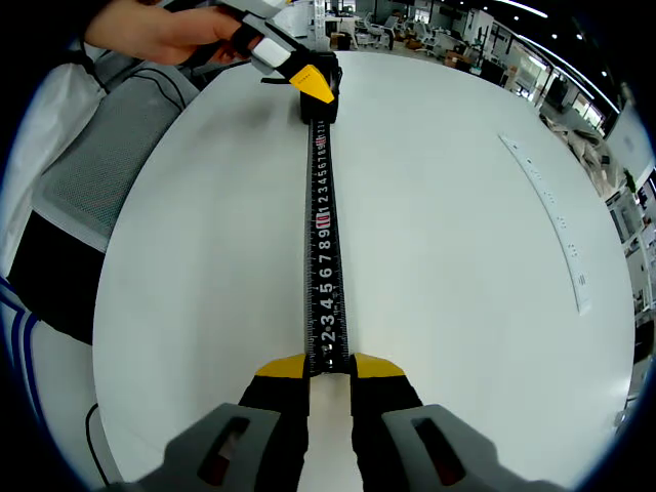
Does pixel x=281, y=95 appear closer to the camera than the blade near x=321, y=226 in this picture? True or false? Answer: false
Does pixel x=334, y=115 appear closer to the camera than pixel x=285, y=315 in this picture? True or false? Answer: false
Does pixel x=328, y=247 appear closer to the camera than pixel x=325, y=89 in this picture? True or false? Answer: true
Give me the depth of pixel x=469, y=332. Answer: 0.129m
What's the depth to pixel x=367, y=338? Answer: 0.131m
